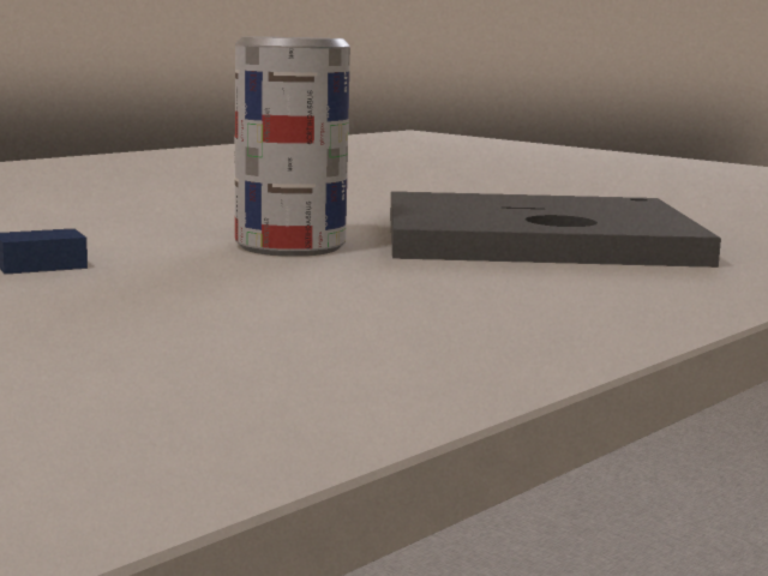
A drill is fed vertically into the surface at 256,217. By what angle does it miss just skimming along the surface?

around 0 deg

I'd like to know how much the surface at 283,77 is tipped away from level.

around 90 deg

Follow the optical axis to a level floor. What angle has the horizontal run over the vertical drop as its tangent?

around 77 deg

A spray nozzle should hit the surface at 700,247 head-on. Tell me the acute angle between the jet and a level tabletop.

around 0 deg

